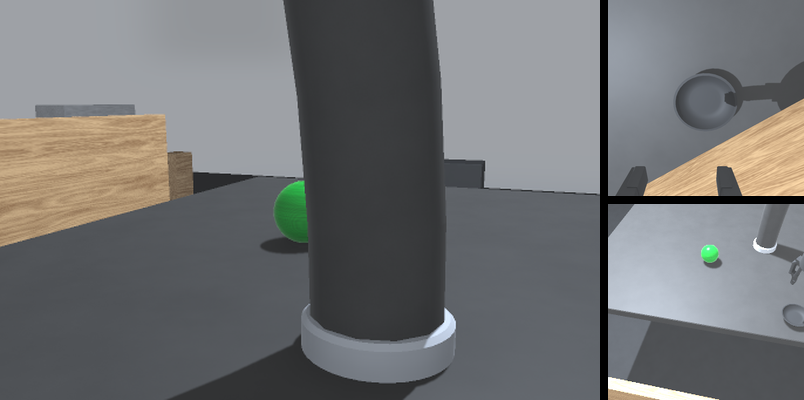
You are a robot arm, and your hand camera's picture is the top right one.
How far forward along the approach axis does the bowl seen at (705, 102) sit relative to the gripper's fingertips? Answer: 11.3 cm
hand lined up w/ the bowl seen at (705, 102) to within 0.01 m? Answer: no
